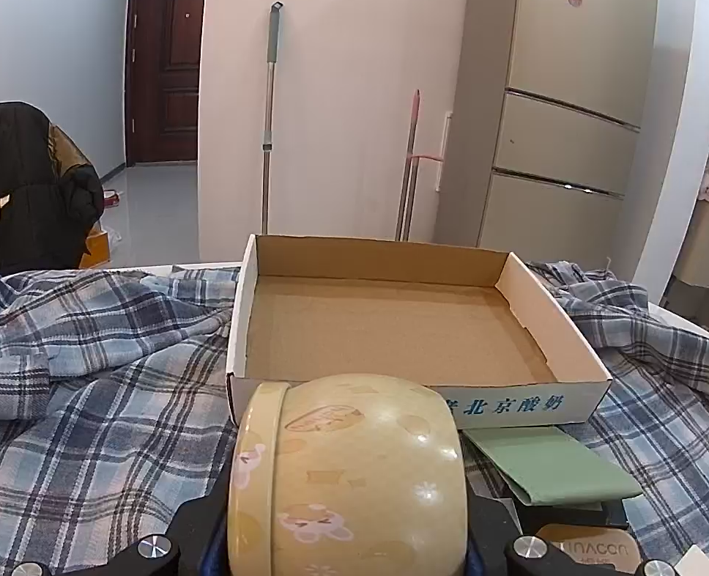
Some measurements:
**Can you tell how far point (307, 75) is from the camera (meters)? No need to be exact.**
roughly 1.49 meters

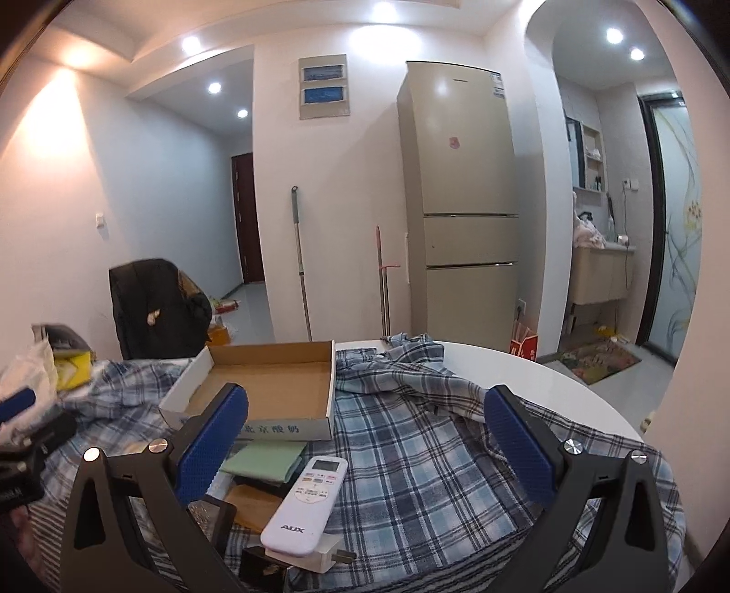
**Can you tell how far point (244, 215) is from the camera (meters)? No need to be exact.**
roughly 3.99 meters

